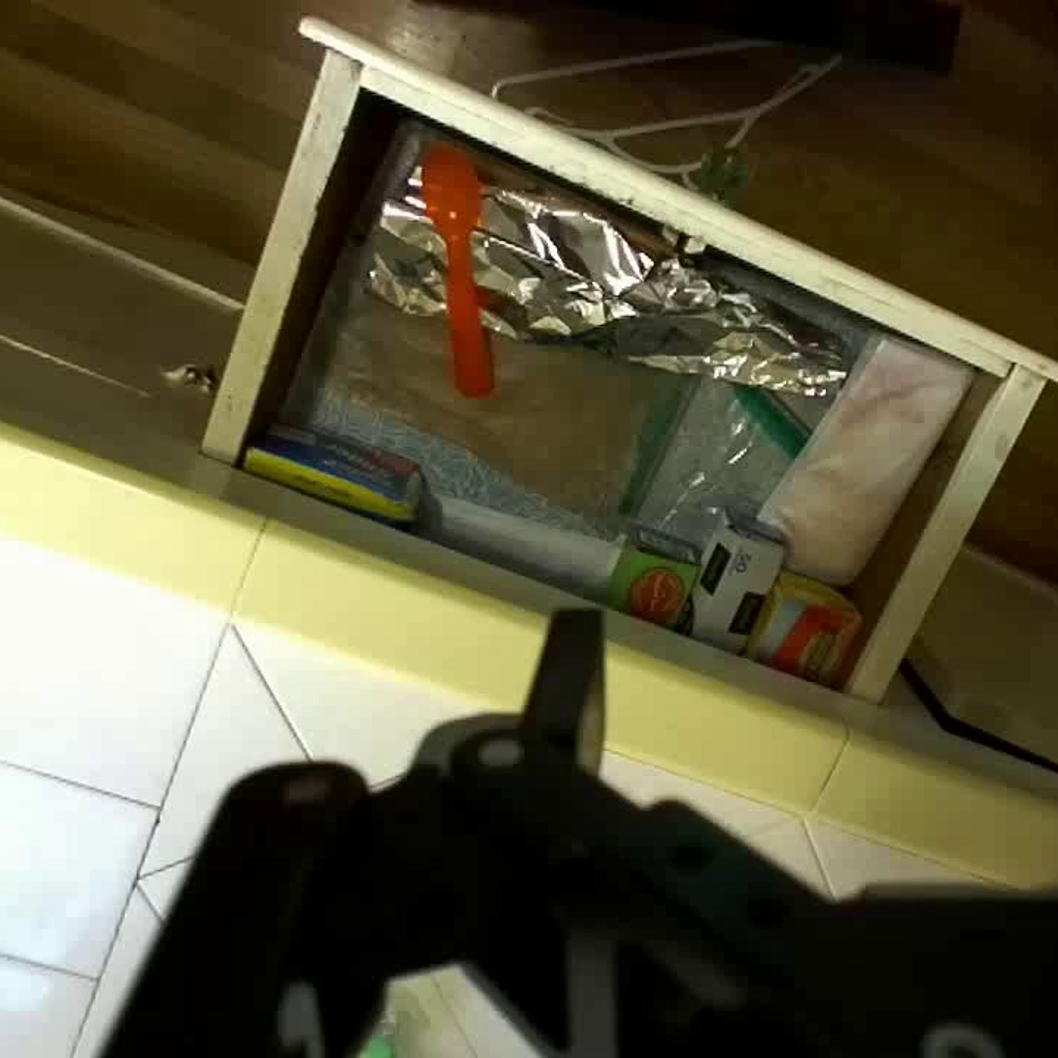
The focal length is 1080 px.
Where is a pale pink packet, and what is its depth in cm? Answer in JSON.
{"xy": [875, 448], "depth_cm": 69.0}
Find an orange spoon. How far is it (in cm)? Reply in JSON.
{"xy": [465, 315], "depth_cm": 64.6}
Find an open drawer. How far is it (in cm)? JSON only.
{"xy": [882, 304], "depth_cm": 60.5}
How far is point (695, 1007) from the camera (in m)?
0.08
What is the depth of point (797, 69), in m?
1.26
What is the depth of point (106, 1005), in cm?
56.8
